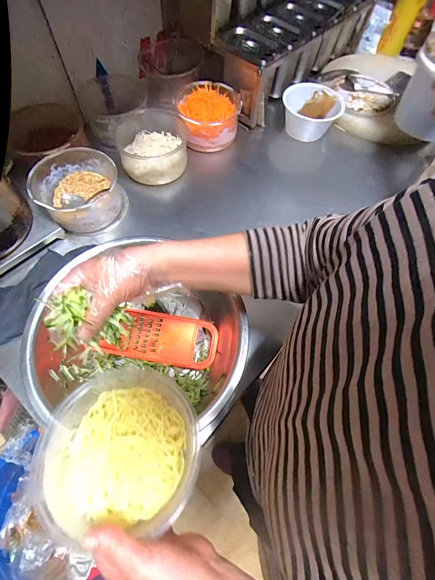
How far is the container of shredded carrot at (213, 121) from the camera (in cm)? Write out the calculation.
Edges: (209, 81), (209, 153)
True size ~ 19.3 cm
Size in pixels = 153 - 81 = 72 px
Focal length ~ 290 px
Depth = focal length * true size / size in pixels = 290 * 19.3 / 72 = 77.7 cm
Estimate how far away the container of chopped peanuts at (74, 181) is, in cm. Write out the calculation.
Edges: (26, 191), (125, 191)
True size ~ 21.9 cm
Size in pixels = 125 - 26 = 99 px
Depth = focal length * true size / size in pixels = 290 * 21.9 / 99 = 64.2 cm
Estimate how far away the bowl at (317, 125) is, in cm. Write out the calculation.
Edges: (282, 103), (345, 104)
True size ~ 17.8 cm
Size in pixels = sqrt((345 - 282)**2 + (104 - 103)**2) = 63 px
Depth = focal length * true size / size in pixels = 290 * 17.8 / 63 = 81.9 cm
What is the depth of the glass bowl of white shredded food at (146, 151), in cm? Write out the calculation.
Edges: (152, 108), (151, 186)
True size ~ 19.4 cm
Size in pixels = sqrt((152 - 151)**2 + (186 - 108)**2) = 78 px
Depth = focal length * true size / size in pixels = 290 * 19.4 / 78 = 72.1 cm
